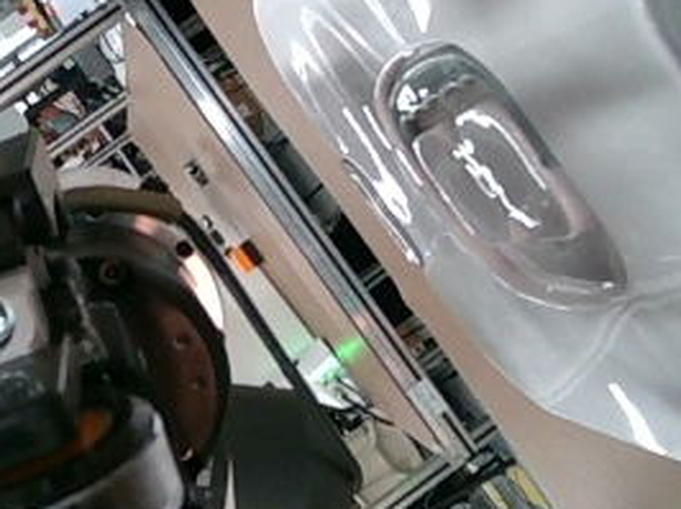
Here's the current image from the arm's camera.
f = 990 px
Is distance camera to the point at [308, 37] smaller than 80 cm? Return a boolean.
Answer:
true
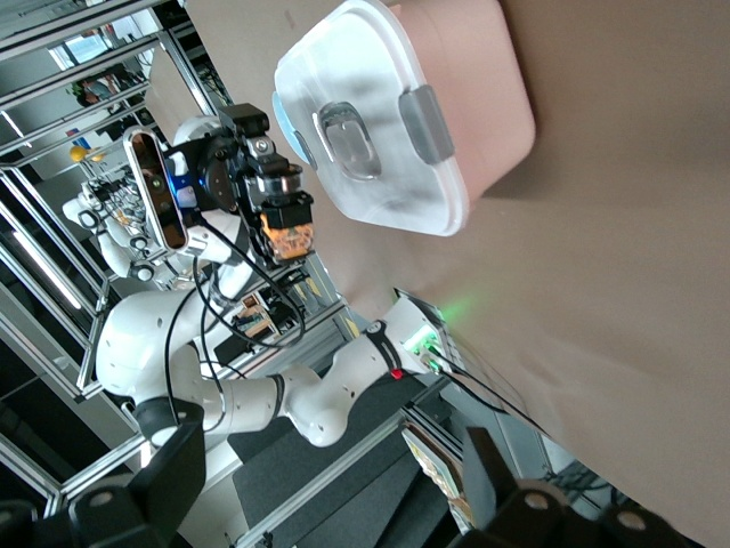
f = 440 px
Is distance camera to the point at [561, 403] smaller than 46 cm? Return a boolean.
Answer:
false
